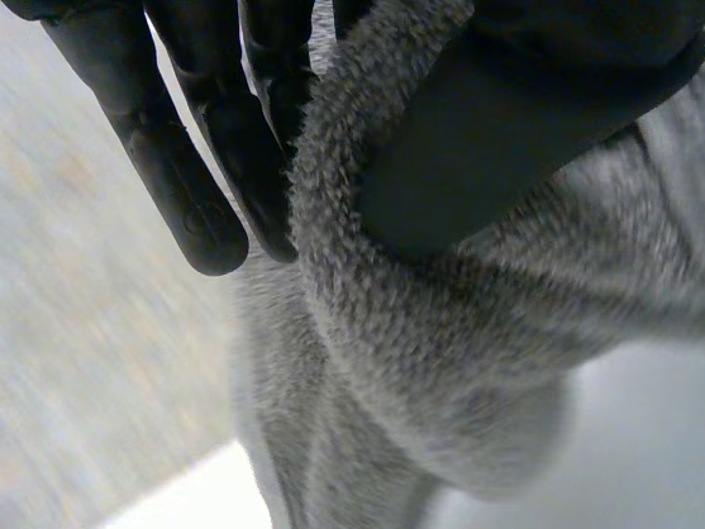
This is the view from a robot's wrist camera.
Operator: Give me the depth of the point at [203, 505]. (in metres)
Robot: 0.586m
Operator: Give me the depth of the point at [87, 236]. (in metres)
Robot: 0.606m
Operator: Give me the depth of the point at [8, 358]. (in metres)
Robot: 0.591m
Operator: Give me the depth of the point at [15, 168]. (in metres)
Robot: 0.586m
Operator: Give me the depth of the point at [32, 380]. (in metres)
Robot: 0.598m
